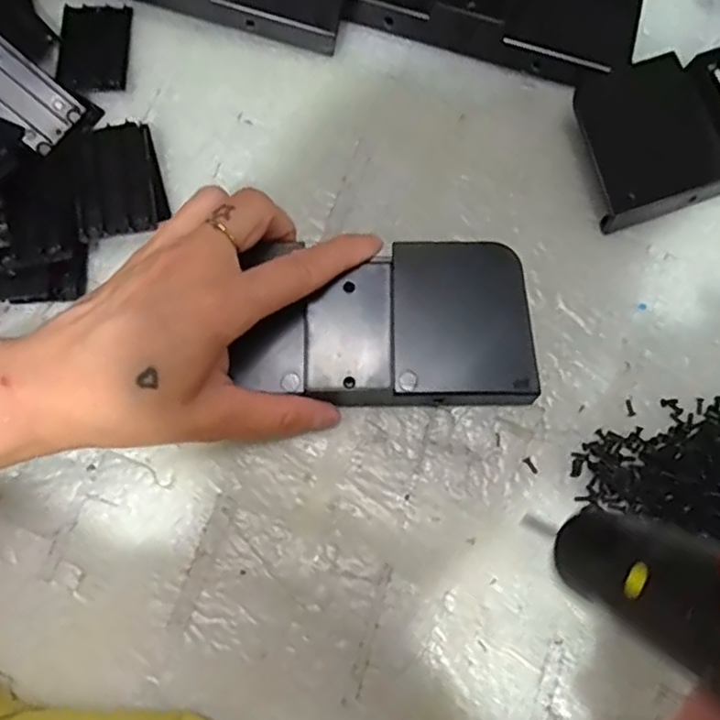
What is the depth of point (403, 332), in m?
0.281
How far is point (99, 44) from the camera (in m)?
0.340
